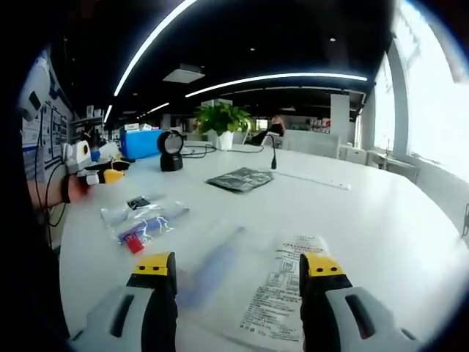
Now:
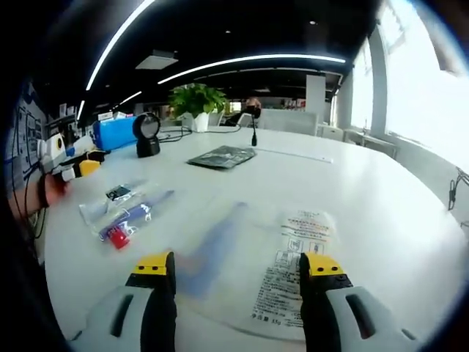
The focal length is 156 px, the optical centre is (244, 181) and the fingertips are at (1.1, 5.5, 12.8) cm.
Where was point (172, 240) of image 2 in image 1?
[179, 253]
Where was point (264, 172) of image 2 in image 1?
[276, 197]
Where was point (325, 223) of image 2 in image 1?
[320, 246]
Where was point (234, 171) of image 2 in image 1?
[249, 194]
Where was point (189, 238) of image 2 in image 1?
[192, 255]
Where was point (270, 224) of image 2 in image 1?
[264, 248]
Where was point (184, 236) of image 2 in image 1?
[189, 252]
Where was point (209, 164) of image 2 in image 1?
[227, 186]
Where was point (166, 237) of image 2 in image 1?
[175, 249]
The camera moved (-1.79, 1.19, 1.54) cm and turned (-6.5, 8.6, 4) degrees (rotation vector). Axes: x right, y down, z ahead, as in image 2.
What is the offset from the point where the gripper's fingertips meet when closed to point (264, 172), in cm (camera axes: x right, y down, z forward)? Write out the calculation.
In image 1: (276, 197)
Lens distortion: too large to triangulate
Estimated depth: about 30.2 cm
Right of the camera = (x - centre x) * depth / focal length = (264 - 244) * 30.2 / 156 = 3.9 cm
Down from the camera = (y - centre y) * depth / focal length = (172 - 181) * 30.2 / 156 = -1.7 cm
From the fingertips = (right, down, depth) - fingertips = (3.9, -1.7, 30.2) - (1.1, 5.5, 12.8) = (2.8, -7.2, 17.4) cm
Is that point where the fingertips would close? no
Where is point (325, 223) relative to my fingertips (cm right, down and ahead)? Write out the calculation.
In image 1: (320, 246)
Lens distortion: too large to triangulate
Estimated depth: about 16.2 cm
Right of the camera: about 9.7 cm
Down from the camera: about 5.0 cm
From the fingertips = (right, down, depth) - fingertips = (9.7, 5.0, 16.2) - (1.1, 5.5, 12.8) = (8.6, -0.5, 3.4) cm
Is that point where the fingertips would close? no
